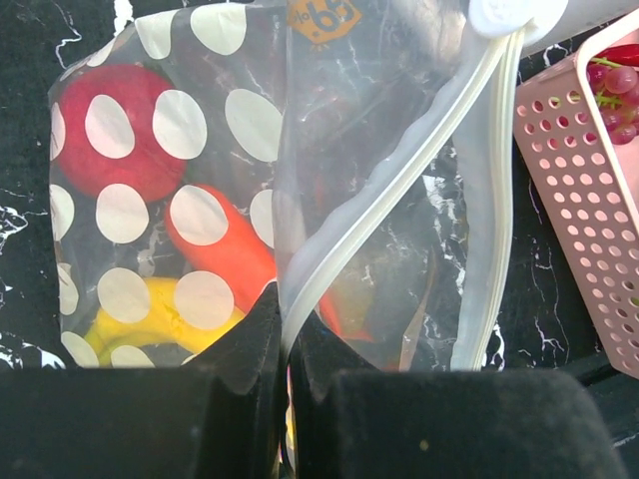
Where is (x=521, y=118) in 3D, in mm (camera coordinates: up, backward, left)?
(90, -328, -149)

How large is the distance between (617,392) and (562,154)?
25.0 centimetres

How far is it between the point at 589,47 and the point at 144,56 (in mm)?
256

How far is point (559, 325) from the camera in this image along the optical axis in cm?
38.7

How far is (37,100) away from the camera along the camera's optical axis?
10.07 inches

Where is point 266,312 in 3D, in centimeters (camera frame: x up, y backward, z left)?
(-1.9, -11.3, 1.4)

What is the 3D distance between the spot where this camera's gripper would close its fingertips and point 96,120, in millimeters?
108

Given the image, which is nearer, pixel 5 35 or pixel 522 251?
pixel 5 35

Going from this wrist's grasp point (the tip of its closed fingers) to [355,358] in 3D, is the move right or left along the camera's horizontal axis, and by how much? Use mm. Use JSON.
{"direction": "right", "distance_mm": 19}

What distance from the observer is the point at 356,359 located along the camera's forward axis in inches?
3.32

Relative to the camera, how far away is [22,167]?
0.256m

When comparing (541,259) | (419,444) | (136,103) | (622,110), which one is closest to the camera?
(419,444)

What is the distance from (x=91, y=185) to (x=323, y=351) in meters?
0.139

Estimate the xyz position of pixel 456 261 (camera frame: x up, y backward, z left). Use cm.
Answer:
(-1.8, -34.9, -10.8)

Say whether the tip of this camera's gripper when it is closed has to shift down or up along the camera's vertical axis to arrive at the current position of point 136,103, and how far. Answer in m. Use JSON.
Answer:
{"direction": "up", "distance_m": 0.075}

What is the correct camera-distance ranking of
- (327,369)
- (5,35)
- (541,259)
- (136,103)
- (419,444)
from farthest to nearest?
1. (541,259)
2. (5,35)
3. (136,103)
4. (327,369)
5. (419,444)

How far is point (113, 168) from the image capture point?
0.174m

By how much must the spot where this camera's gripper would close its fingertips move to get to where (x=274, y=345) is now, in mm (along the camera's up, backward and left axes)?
(-4, 55, -2)

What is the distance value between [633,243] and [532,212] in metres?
0.078

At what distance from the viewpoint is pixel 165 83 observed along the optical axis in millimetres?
173

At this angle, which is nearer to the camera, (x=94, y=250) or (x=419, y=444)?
(x=419, y=444)

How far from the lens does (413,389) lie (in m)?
0.033

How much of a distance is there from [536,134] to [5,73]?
1.173ft

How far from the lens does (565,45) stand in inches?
14.19

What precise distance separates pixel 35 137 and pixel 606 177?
1.205 feet

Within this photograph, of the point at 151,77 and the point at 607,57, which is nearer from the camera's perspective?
the point at 151,77

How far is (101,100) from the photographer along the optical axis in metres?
0.172
